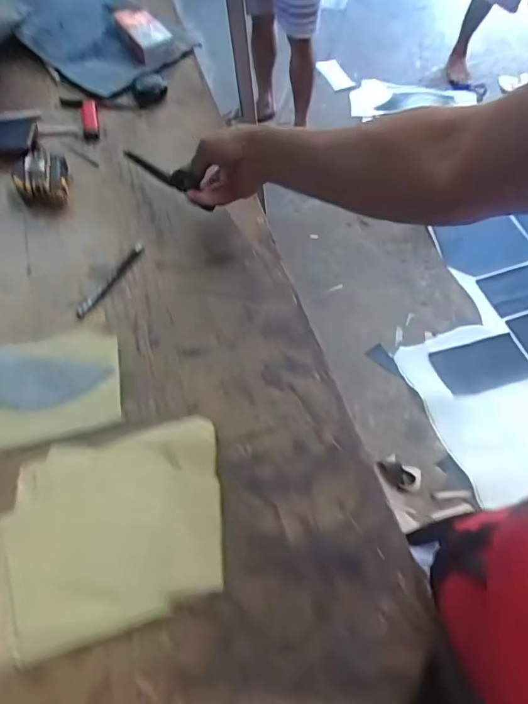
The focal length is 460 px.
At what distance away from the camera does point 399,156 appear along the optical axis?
38.0 cm

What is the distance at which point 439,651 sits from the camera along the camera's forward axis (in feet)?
1.333

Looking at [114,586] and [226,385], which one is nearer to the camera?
[114,586]

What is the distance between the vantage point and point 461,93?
2.185m

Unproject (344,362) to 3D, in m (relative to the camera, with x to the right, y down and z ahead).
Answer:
(0.273, 0.035, 1.564)

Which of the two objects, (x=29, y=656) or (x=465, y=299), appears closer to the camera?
(x=29, y=656)

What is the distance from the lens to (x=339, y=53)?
2.426 m

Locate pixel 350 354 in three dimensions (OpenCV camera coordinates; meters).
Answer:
(0.297, 0.008, 1.581)

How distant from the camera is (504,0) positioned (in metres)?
1.834

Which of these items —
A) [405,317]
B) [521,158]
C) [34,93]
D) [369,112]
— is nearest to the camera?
[521,158]

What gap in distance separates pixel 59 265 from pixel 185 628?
47.4cm

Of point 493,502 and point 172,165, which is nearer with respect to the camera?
point 172,165

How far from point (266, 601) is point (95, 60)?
942mm

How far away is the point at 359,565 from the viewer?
449 mm

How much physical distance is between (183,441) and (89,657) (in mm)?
207

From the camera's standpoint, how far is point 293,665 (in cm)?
40.5

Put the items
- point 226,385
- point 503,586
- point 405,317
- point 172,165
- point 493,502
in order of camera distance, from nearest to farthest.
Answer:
point 503,586 → point 226,385 → point 172,165 → point 493,502 → point 405,317

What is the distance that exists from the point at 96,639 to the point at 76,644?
0.056ft

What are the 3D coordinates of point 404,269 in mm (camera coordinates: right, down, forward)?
(508, -299, 1661)

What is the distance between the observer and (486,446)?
1.407 meters

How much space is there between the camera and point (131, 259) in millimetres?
621

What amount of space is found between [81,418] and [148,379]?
0.276 ft

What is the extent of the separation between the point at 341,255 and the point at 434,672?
1392mm
